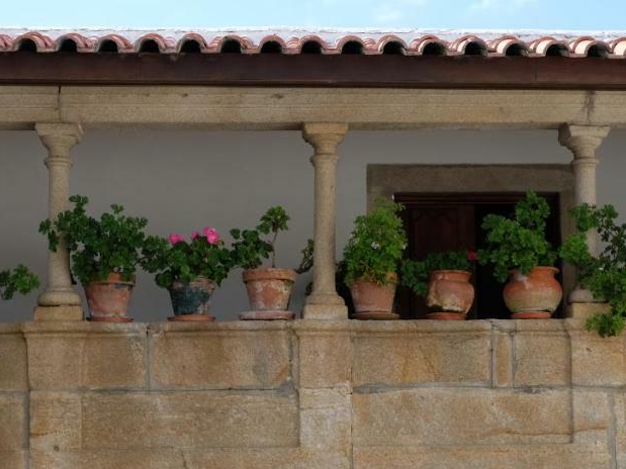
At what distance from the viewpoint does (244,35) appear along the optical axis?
7609mm

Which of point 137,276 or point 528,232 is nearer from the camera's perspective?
point 528,232

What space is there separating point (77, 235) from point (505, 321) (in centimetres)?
217

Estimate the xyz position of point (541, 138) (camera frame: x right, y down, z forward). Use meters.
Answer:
(1.37, -0.57, 9.03)

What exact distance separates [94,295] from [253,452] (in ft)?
3.70

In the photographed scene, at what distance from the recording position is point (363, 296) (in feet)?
24.9

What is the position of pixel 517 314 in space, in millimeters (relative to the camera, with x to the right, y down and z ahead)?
(1037, 408, 7628)

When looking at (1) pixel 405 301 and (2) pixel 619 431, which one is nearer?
(2) pixel 619 431

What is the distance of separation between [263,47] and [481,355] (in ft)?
6.10

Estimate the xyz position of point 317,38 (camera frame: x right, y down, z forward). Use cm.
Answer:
(2, -94, 727)

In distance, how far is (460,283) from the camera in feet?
25.1

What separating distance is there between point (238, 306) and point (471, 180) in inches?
62.5

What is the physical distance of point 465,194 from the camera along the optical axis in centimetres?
901

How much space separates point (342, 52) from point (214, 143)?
1885 mm

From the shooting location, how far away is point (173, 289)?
7578mm

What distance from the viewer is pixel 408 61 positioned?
7450 mm

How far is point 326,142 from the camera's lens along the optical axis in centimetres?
765

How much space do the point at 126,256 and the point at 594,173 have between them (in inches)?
94.9

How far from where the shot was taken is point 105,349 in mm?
7428

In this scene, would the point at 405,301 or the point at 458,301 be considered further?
the point at 405,301

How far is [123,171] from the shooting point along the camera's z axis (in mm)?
9013
